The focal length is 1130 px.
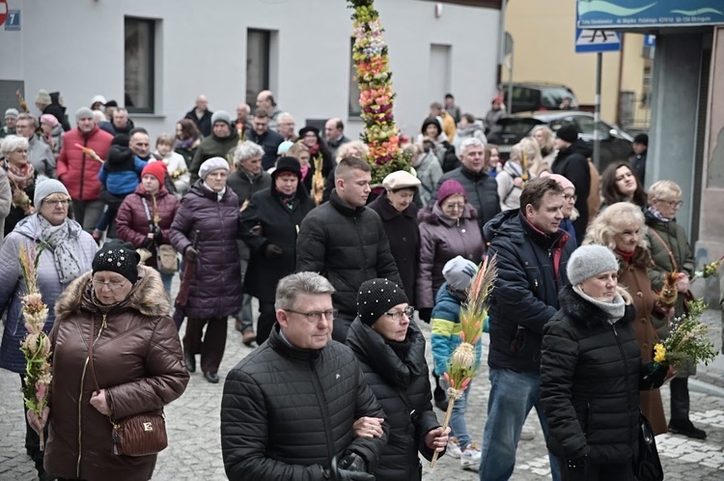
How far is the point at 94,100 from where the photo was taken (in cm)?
2045

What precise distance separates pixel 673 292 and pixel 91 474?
149 inches

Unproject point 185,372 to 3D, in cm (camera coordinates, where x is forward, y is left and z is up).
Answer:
(581, 91, -68)

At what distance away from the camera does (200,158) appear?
13.9 metres

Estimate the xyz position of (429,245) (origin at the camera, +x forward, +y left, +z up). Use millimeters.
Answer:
(9273, -552, -44)

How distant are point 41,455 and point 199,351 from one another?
3075 mm

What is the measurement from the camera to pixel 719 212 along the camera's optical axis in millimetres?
12750

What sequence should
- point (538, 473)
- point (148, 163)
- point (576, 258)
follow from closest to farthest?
point (576, 258) < point (538, 473) < point (148, 163)

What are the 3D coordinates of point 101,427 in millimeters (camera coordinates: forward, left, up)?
(5641, 1303, -935)

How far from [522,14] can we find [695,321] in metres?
35.7

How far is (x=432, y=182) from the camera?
13.6 m

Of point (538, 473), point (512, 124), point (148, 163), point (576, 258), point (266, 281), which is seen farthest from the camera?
point (512, 124)

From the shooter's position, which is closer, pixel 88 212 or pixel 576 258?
pixel 576 258

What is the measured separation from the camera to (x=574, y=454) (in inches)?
224

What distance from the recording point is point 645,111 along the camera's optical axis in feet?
138

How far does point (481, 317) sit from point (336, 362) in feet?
3.29

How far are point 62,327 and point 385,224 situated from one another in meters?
3.86

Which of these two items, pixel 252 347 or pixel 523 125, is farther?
pixel 523 125

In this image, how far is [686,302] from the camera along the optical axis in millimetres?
7484

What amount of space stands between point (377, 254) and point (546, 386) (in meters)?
2.67

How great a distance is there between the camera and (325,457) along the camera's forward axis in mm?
4648

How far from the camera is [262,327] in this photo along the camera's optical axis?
969 cm

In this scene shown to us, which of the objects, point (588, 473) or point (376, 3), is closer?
point (588, 473)
